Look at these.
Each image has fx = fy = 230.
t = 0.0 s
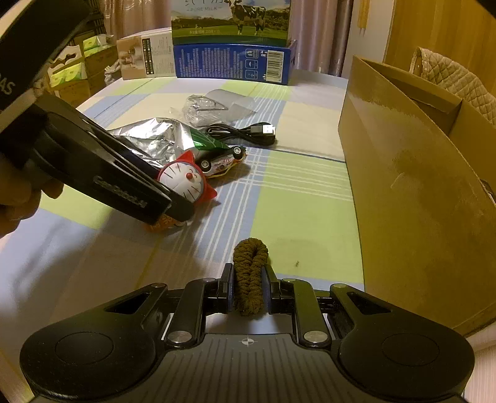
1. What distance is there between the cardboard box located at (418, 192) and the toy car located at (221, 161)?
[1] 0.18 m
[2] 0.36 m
[1]
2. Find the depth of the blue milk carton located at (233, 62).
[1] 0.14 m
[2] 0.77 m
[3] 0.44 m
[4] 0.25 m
[3]
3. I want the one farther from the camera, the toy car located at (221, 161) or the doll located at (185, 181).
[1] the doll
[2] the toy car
[2]
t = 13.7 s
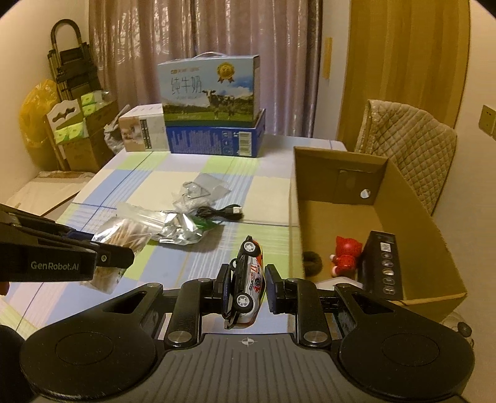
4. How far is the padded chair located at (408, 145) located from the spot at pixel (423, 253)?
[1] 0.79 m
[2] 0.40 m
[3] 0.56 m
[3]
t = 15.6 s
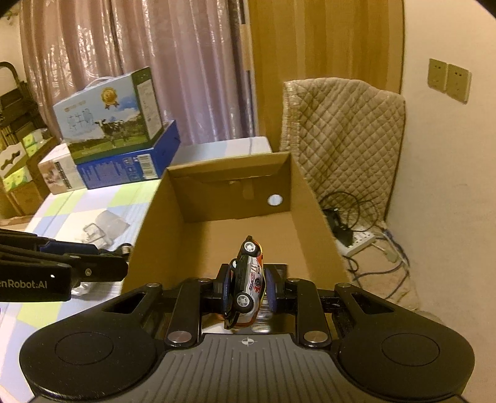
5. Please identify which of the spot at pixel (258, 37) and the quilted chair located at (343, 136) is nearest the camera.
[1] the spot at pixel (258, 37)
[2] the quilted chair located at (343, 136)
[1]
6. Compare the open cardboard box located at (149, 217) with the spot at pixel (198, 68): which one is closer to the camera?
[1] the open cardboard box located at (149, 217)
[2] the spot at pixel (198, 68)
[1]
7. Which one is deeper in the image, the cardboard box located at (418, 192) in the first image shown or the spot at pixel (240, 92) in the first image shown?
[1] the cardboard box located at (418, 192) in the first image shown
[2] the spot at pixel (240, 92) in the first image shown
[2]
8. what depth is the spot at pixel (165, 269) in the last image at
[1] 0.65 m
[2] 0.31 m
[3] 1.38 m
[2]
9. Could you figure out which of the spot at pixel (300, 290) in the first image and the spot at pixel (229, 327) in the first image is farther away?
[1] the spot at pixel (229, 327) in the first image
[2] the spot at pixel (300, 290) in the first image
[1]
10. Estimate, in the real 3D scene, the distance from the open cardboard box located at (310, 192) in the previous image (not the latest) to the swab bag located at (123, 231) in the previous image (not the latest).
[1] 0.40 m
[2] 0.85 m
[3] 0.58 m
[1]
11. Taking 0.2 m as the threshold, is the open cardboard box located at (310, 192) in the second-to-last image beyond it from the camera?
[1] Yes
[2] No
[1]
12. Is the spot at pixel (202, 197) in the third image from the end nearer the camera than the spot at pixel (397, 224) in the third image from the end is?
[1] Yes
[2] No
[2]
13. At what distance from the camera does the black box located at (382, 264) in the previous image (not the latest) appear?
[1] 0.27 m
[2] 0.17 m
[1]
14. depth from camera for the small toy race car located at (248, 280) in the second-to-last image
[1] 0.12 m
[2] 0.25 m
[1]
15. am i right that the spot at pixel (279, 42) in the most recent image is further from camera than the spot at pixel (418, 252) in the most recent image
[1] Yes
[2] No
[2]
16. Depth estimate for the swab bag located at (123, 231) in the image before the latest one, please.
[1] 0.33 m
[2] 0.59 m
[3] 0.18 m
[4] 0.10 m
[3]
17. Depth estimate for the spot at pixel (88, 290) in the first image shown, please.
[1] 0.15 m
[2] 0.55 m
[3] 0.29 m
[1]
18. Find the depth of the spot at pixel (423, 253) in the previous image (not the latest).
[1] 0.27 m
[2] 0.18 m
[1]
